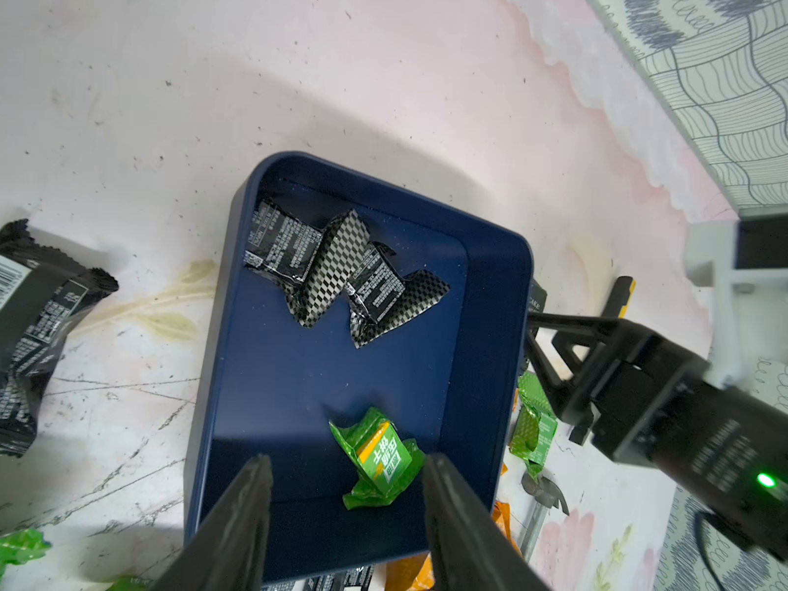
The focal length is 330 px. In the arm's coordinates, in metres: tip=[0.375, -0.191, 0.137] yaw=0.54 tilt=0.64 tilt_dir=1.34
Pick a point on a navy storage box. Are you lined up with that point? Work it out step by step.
Navy storage box: at (286, 376)
Going straight down, the gripper lands at: (258, 373)
Gap right in the image ≈ 0.017 m
Gap up in the image ≈ -0.004 m
Image right, in the arm's axes = (cos(yaw), sin(yaw)) = (cos(0.54), sin(0.54)) = (0.858, 0.514)
Image up, in the arm's axes = (-sin(yaw), cos(yaw)) = (-0.514, 0.858)
Move = gap right · image right + gap up · image up = 0.017 · (0.858, 0.514) + (-0.004) · (-0.514, 0.858) = (0.017, 0.005) m
New position = tip + move = (0.375, -0.191) + (0.017, 0.005) = (0.392, -0.186) m
Distance to move = √(0.017² + 0.005²) = 0.018 m
Lined up (within 0.02 m)? 0.018 < 0.02, so yes
